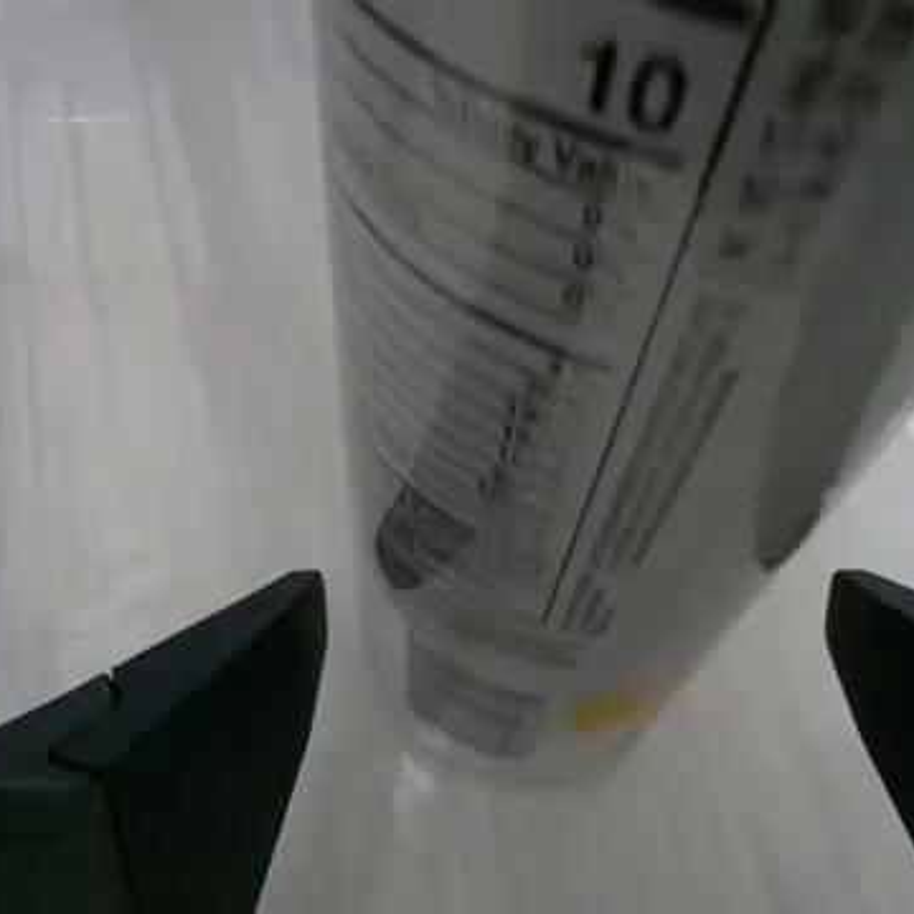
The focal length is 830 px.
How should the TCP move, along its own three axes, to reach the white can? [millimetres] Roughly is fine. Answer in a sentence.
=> Along the gripper's own axes, the white can is offset from the fingertips by 2 millimetres to the right, 53 millimetres up and 44 millimetres back.
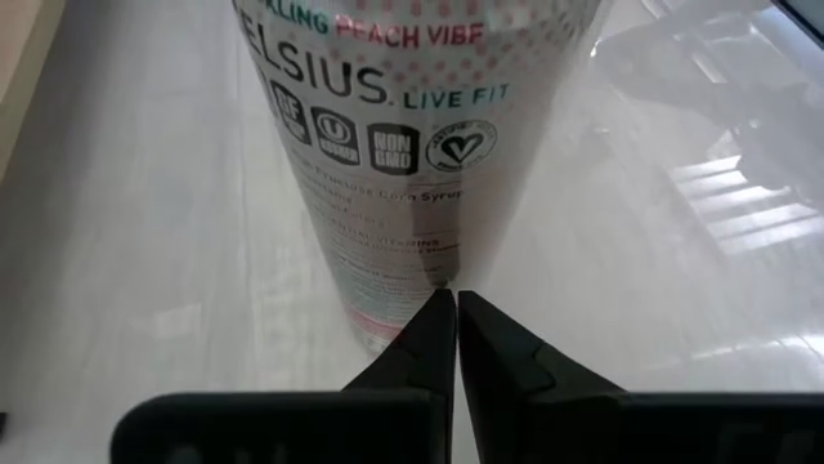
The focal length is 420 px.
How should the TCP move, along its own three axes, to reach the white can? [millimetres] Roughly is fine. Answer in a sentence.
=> Along the gripper's own axes, the white can is offset from the fingertips by 11 millimetres to the left, 55 millimetres up and 34 millimetres back.
